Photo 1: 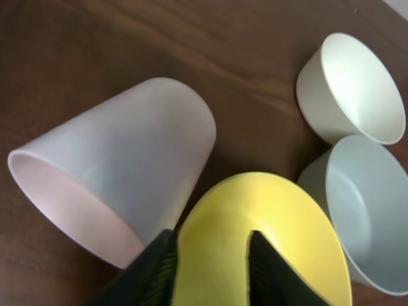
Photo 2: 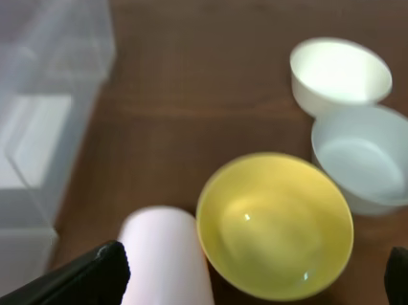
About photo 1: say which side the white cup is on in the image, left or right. right
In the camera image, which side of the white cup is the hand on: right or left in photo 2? left
